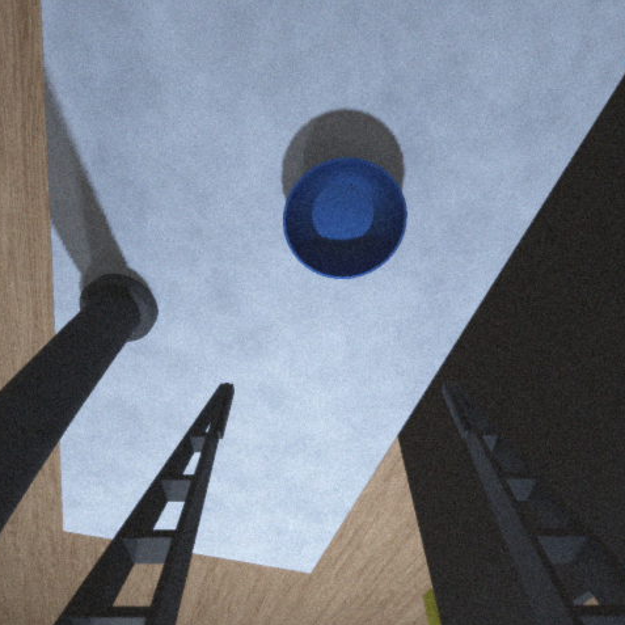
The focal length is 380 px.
(1) Would the point at (617, 351) be farther from the viewpoint than the point at (514, 59)? (yes/no)
Solution: Yes.
(2) Would the bowl at pixel (345, 218) be farther from the viewpoint than the point at (11, 39)? (yes/no)
Solution: No.
(3) Would the point at (294, 299) be farther from the viewpoint than the point at (198, 169)? (yes/no)
Solution: Yes.
(4) Would the point at (355, 126) be farther from the viewpoint than the point at (85, 229)? (yes/no)
Solution: No.
